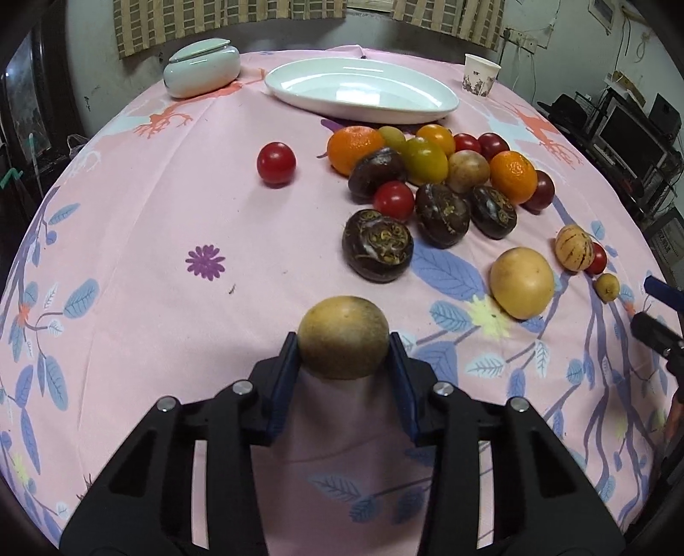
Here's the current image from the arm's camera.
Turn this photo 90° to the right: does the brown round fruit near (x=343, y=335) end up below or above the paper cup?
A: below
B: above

B

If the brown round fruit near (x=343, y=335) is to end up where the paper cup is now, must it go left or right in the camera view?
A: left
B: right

B

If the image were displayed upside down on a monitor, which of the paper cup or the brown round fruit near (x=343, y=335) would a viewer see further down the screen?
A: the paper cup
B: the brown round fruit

A

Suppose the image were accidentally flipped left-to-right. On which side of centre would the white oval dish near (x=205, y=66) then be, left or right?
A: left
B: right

B

